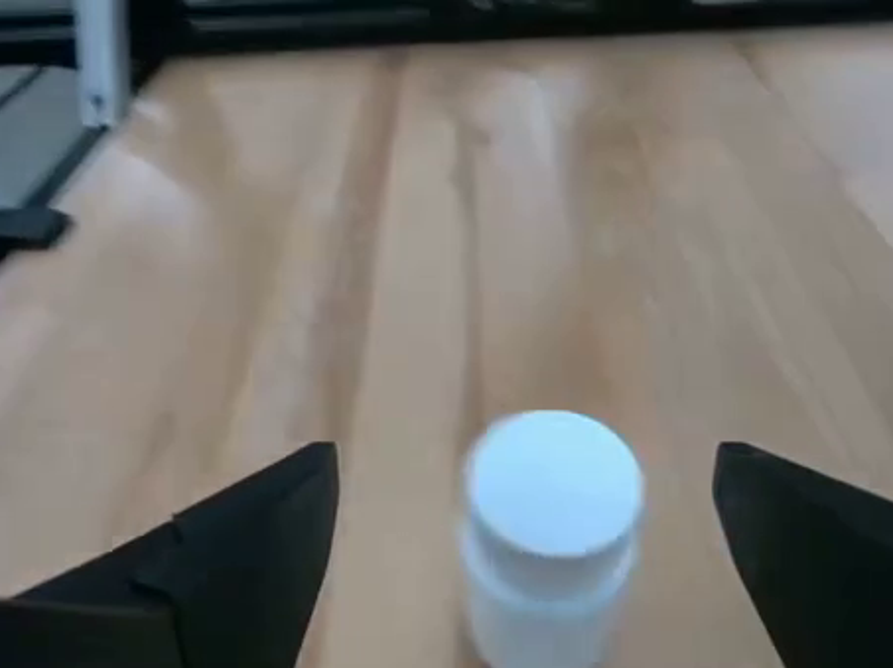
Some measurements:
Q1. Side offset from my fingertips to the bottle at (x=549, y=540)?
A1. 6 mm to the right.

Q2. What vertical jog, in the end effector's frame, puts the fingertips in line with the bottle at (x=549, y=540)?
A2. 18 mm down.

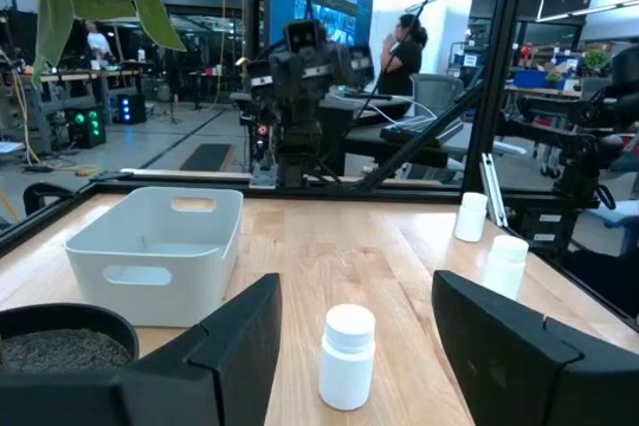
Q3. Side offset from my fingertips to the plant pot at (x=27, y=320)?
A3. 196 mm to the left.

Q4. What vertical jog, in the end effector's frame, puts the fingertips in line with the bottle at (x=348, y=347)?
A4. 127 mm down.

